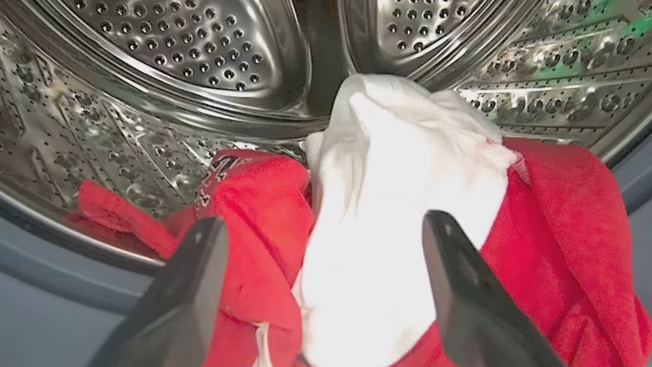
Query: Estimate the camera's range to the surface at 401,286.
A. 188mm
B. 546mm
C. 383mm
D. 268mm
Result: A
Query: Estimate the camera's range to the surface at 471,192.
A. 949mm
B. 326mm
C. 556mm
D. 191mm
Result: D
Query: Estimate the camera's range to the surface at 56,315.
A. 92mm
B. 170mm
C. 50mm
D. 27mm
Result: B
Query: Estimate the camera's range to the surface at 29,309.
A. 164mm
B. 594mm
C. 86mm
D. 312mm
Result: A
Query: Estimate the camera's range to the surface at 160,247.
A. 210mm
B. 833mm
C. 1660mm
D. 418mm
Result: A
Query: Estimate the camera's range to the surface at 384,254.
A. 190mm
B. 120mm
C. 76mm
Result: A
